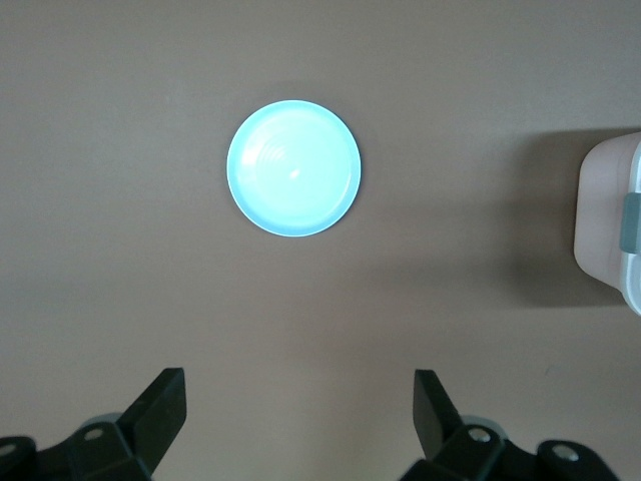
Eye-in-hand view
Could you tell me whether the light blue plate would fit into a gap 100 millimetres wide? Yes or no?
no

